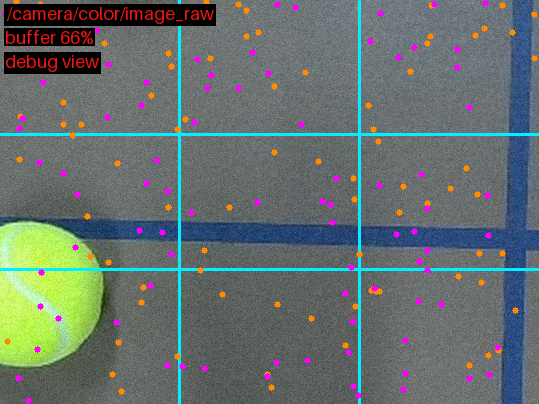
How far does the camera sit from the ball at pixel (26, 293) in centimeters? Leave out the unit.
38.9

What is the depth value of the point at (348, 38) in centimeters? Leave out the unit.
44.4

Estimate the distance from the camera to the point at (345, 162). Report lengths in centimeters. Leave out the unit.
43.4

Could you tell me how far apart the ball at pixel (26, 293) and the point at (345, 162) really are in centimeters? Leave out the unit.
16.2

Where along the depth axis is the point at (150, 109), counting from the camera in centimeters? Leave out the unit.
45.9

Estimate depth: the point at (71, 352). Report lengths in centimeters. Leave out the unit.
44.6

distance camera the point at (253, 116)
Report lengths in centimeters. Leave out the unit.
44.7

